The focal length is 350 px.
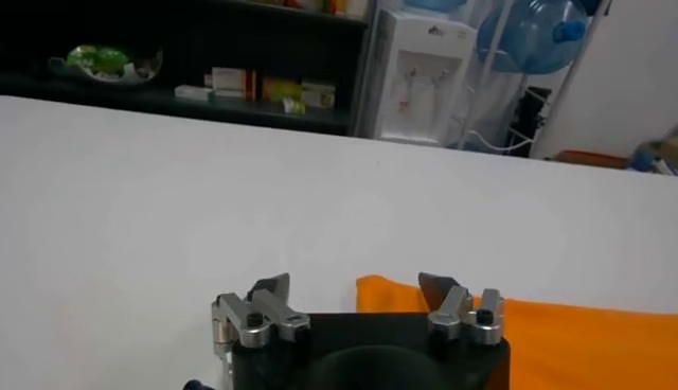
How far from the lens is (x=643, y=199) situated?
425 millimetres

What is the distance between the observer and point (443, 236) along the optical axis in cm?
30.3

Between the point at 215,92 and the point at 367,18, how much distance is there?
683mm

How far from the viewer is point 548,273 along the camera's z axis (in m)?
0.28

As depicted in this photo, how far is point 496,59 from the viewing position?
4.518 feet

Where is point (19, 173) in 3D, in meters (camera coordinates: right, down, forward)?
(-0.267, -0.023, 0.290)

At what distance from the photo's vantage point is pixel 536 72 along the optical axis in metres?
1.27

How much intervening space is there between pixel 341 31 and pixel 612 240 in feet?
4.51

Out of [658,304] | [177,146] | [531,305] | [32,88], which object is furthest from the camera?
[32,88]

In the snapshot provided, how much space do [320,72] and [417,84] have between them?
1.598 ft

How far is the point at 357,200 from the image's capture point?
0.33 meters

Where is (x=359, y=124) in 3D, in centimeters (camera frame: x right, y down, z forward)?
(8.9, -33.3, 153.3)

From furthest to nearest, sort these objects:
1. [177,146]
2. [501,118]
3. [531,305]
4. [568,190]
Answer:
[501,118] > [568,190] > [177,146] > [531,305]

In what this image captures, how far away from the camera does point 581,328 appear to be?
23.3 cm

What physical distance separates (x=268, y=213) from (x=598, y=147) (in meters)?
2.17

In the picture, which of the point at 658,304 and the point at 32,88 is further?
the point at 32,88

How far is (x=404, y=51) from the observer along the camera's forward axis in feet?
3.94

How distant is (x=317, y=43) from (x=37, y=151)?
1.34 m

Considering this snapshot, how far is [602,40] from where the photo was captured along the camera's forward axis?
1579mm

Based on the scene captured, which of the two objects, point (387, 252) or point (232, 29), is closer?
point (387, 252)

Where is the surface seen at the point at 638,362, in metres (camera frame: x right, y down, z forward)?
(0.187, 0.101, 0.217)

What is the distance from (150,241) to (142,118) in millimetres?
222
